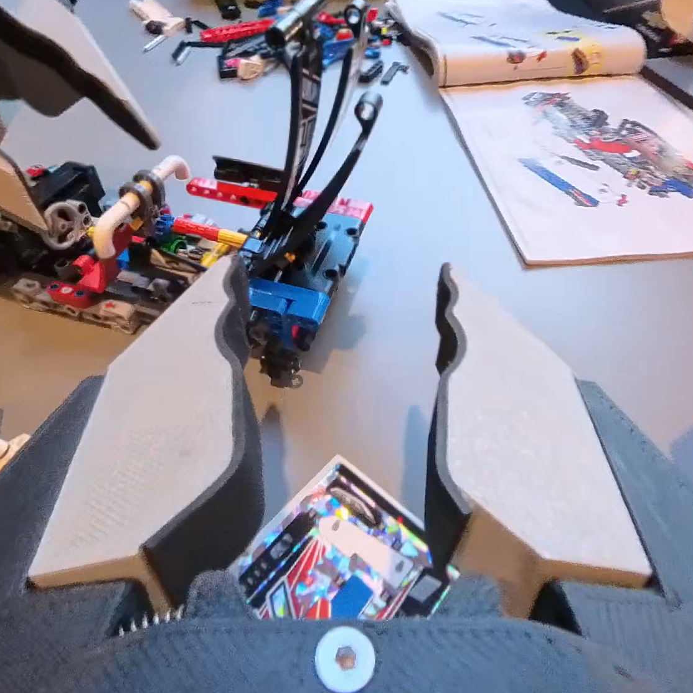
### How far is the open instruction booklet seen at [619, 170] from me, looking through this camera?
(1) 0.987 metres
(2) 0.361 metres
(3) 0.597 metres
(2)

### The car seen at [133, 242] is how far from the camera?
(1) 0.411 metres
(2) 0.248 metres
(2)

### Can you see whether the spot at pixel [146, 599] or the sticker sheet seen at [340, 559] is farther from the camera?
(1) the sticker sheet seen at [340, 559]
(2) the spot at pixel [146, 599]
(1)

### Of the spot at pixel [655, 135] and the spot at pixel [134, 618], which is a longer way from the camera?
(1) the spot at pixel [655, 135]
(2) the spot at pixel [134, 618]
(1)

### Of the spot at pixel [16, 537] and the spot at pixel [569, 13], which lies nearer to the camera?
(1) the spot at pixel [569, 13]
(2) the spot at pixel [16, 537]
(2)

